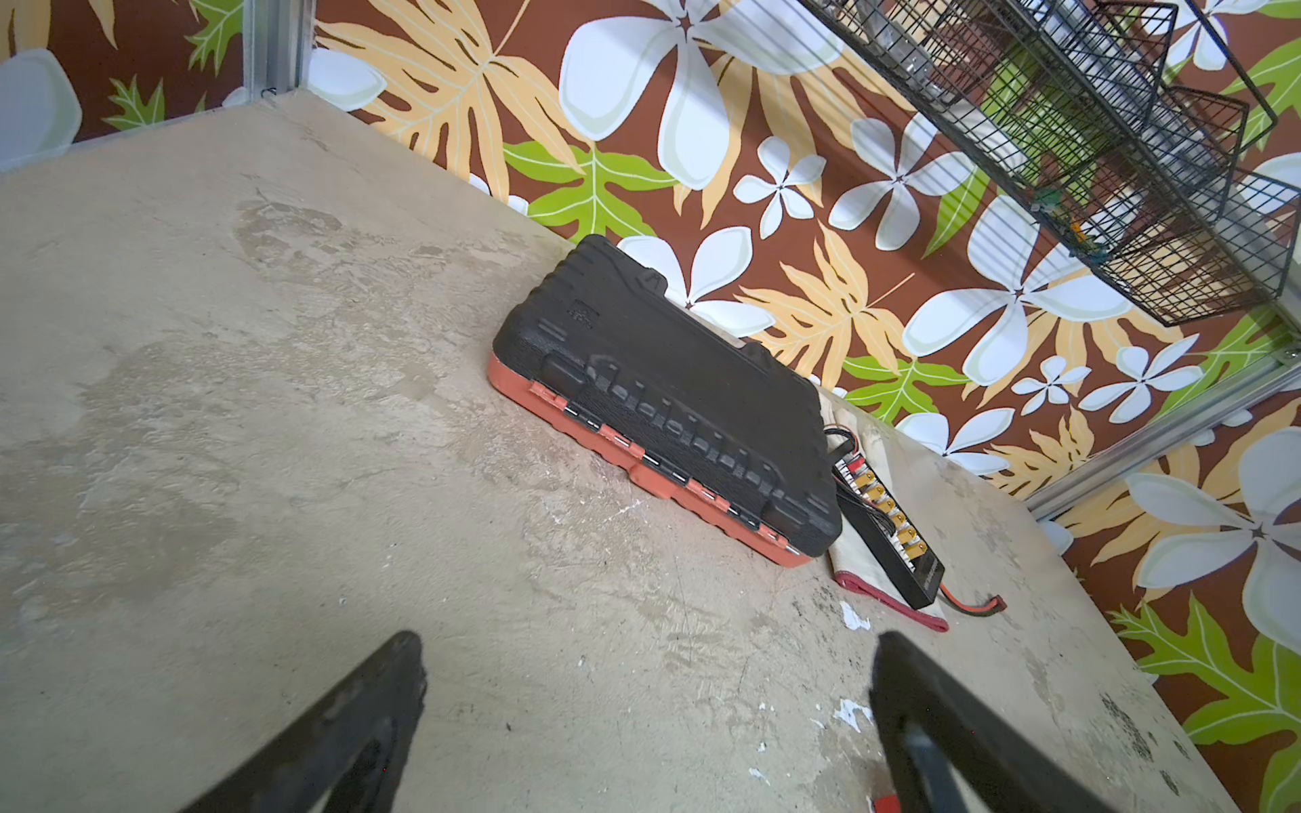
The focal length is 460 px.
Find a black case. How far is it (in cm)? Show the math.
Pixel: (720, 413)
Opposite edges: (534, 289), (835, 498)
Size in pixels = √((835 − 534)² + (498 − 289)²) = 366 px
Real size ≈ 25.5 cm
Depth = focal length × real size ÷ size in pixels = 460 × 25.5 ÷ 366 = 32.0 cm
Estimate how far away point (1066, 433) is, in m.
0.72
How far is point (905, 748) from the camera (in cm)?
8.4
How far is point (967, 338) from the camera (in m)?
0.62
